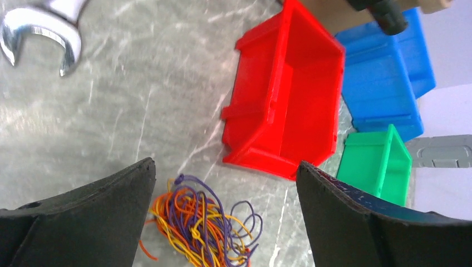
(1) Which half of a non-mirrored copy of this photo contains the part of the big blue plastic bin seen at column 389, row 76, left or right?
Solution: right
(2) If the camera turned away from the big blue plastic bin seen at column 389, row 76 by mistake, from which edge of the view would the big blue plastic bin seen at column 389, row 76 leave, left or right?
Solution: right
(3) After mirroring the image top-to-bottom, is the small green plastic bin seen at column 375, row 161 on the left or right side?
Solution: right
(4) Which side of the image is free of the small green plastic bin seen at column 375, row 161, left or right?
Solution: left
